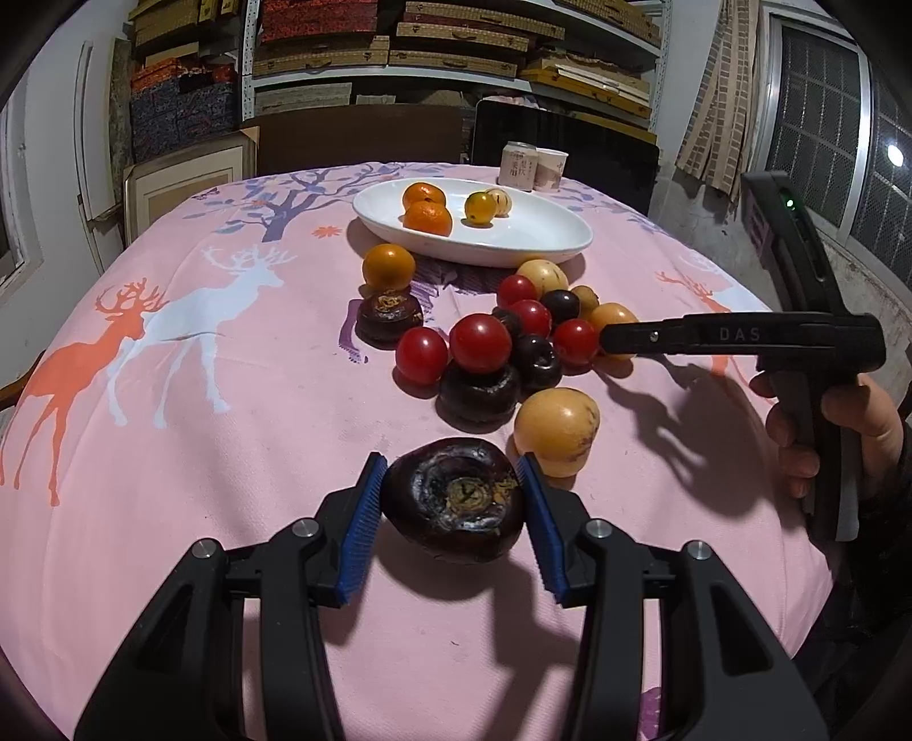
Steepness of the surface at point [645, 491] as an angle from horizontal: 0°
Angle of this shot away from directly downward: 48°
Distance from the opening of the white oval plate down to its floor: 31 millimeters
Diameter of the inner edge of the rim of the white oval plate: 246 millimeters
